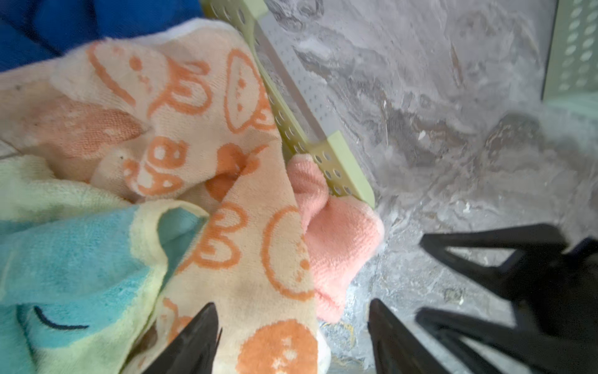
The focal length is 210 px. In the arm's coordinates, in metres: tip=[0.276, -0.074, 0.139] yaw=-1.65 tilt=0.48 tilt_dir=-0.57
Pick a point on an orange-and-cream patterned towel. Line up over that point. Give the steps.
Orange-and-cream patterned towel: at (146, 98)
Spot straight below the gripper: (282, 291)
Offset right in the picture ≈ -0.066 m
Offset up in the picture ≈ 0.094 m
Picture right, in the arm's axes = (cos(yaw), sin(yaw)) = (cos(-1.65), sin(-1.65)) = (-0.079, -0.997)
Picture up, in the arm's axes = (-sin(yaw), cos(yaw)) = (0.997, -0.079)
Move = offset right × picture right + offset up × picture up = -0.066 × (-0.079, -0.997) + 0.094 × (0.997, -0.079) = (0.099, 0.058) m
New position = tip + move = (0.276, -0.074) + (0.099, 0.058) = (0.375, -0.016) m
Distance to move = √(0.099² + 0.058²) = 0.115 m
Lined up already (within 0.02 m)? 0.115 ≥ 0.02, so no
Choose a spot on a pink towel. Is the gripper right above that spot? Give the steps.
Pink towel: at (341, 225)
Spot straight below the gripper: (282, 291)
Offset right in the picture ≈ 0.049 m
Offset up in the picture ≈ 0.026 m
Picture right, in the arm's axes = (cos(yaw), sin(yaw)) = (cos(-1.65), sin(-1.65)) = (-0.079, -0.997)
Picture up, in the arm's axes = (-sin(yaw), cos(yaw)) = (0.997, -0.079)
Move = offset right × picture right + offset up × picture up = 0.049 × (-0.079, -0.997) + 0.026 × (0.997, -0.079) = (0.022, -0.051) m
New position = tip + move = (0.276, -0.074) + (0.022, -0.051) = (0.298, -0.125) m
Distance to move = √(0.022² + (-0.051)²) = 0.056 m
Lined up (within 0.02 m)? 0.056 ≥ 0.02, so no
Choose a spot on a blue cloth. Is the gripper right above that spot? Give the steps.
Blue cloth: at (44, 27)
Spot straight below the gripper: (282, 291)
Offset right in the picture ≈ -0.110 m
Offset up in the picture ≈ 0.124 m
Picture right, in the arm's axes = (cos(yaw), sin(yaw)) = (cos(-1.65), sin(-1.65)) = (-0.079, -0.997)
Picture up, in the arm's axes = (-sin(yaw), cos(yaw)) = (0.997, -0.079)
Move = offset right × picture right + offset up × picture up = -0.110 × (-0.079, -0.997) + 0.124 × (0.997, -0.079) = (0.132, 0.100) m
New position = tip + move = (0.276, -0.074) + (0.132, 0.100) = (0.408, 0.026) m
Distance to move = √(0.132² + 0.100²) = 0.166 m
Lined up (within 0.02 m)? 0.166 ≥ 0.02, so no
